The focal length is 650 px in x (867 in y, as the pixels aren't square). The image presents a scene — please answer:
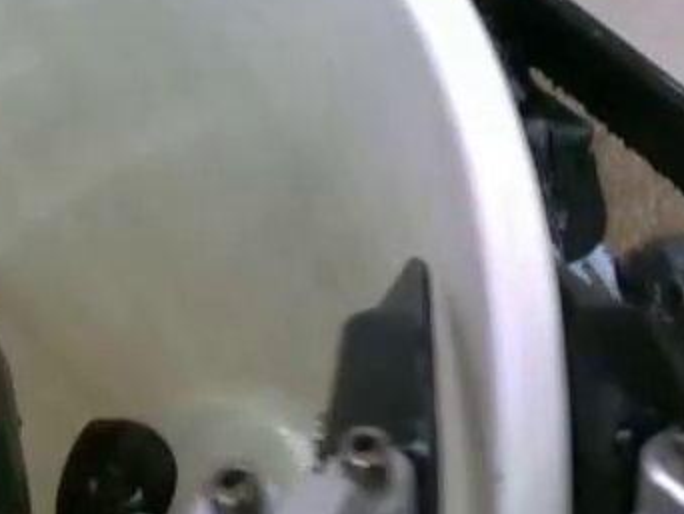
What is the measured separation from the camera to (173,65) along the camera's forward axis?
17.7 centimetres

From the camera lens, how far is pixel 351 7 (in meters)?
0.130

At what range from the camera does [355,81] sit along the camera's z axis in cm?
13.8

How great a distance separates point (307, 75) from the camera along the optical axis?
6.00 inches

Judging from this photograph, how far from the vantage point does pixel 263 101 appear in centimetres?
16.7
